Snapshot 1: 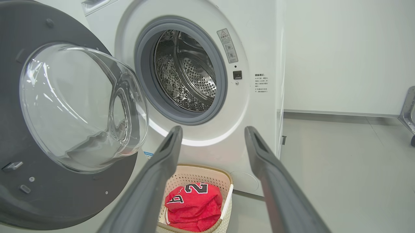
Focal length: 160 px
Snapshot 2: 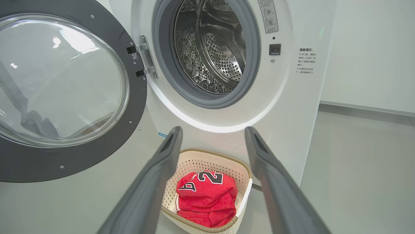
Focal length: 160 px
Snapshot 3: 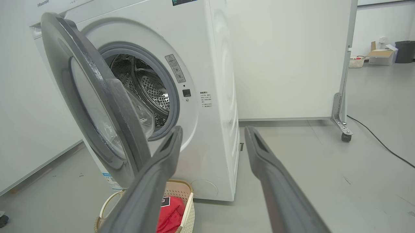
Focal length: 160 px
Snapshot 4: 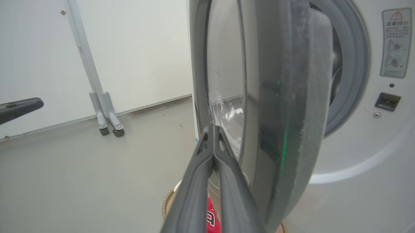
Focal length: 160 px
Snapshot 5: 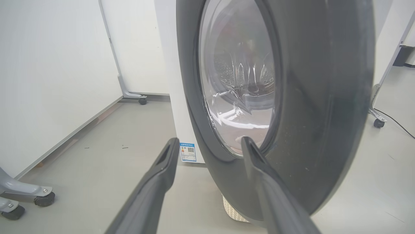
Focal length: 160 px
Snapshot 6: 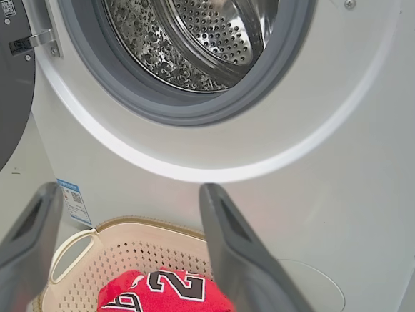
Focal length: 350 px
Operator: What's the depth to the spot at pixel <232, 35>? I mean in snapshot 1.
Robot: 35.4 centimeters
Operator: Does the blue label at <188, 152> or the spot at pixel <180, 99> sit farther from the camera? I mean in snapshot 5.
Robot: the blue label at <188, 152>
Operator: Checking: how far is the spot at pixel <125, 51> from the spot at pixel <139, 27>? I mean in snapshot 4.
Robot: 20.0 centimeters
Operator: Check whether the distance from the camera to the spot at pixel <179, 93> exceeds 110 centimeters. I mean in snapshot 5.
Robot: no
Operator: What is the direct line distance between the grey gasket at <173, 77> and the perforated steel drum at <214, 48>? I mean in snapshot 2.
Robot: 32.6 centimeters
